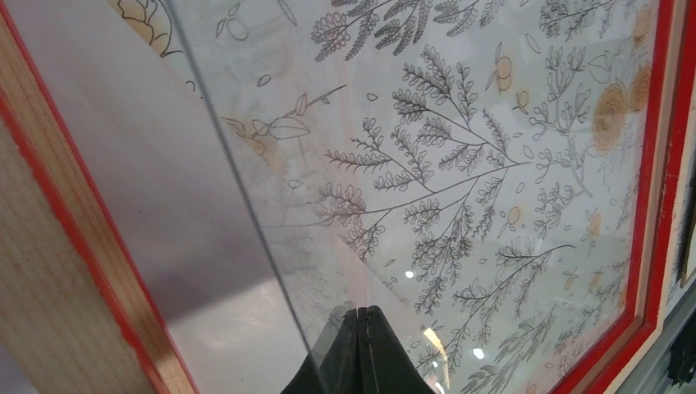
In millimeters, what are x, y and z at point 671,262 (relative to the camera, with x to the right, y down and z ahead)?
(249, 51, 272)

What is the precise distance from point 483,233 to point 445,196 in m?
0.034

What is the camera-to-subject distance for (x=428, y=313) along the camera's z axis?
153mm

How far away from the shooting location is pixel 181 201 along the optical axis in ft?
0.290

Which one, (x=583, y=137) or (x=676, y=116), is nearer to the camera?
(x=583, y=137)

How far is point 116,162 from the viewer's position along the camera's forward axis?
79mm

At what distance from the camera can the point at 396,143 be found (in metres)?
0.123

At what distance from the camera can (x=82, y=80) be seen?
0.240ft

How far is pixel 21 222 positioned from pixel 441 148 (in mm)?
122

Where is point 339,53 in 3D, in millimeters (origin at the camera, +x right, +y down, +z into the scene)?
(-3, -42, 104)

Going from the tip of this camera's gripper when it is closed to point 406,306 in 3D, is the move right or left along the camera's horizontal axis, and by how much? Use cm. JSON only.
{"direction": "right", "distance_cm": 2.1}

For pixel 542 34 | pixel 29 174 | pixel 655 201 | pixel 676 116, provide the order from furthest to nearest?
pixel 655 201 > pixel 676 116 > pixel 542 34 > pixel 29 174

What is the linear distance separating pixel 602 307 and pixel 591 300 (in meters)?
0.025

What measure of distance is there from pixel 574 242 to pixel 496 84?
12.8 cm

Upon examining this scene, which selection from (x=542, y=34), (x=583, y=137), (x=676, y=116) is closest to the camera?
(x=542, y=34)

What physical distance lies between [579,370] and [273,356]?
253 millimetres

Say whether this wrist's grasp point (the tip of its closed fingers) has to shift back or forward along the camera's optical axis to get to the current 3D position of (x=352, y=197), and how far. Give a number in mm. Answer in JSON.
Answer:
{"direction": "forward", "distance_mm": 23}

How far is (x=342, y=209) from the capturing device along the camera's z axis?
0.117m

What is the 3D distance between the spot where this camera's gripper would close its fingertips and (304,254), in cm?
2.8

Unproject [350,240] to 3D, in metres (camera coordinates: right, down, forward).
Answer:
(0.000, 0.015, 0.121)

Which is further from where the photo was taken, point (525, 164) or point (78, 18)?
point (525, 164)

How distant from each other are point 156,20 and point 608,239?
0.936 feet

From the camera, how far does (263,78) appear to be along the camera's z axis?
94 mm

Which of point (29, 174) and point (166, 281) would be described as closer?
point (29, 174)

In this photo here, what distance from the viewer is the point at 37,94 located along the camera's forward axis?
0.069 meters

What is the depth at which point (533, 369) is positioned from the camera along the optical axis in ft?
0.732

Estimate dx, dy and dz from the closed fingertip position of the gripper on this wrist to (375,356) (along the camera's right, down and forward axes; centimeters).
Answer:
(0.3, -0.6, -3.1)
